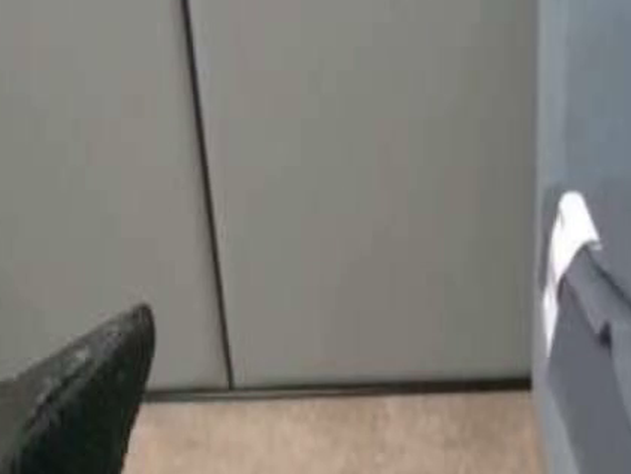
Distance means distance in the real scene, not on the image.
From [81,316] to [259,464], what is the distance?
31.1cm

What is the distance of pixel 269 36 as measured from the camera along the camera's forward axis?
0.87 m

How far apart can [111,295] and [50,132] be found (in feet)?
0.59

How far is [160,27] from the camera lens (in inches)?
34.80

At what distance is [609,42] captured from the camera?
608mm

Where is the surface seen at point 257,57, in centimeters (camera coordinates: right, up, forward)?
(-6.2, 15.5, 87.7)

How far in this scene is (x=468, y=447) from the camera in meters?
0.87

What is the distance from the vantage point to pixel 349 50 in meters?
0.85

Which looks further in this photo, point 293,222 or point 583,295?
point 293,222

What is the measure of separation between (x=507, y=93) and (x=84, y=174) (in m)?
0.53

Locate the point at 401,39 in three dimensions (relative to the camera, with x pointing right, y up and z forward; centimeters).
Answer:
(10.1, 16.7, 83.6)

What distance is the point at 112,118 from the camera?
930mm

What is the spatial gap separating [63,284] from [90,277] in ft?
0.13

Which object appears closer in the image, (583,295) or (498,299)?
(583,295)

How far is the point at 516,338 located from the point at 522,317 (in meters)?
0.03

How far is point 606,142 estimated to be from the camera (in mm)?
627

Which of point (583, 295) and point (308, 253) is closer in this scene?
point (583, 295)

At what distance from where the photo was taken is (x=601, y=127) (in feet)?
2.05

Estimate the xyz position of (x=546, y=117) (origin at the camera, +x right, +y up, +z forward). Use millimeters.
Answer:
(221, 86, 678)

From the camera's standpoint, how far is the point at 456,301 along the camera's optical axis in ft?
3.07

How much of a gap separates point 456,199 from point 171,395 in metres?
0.45
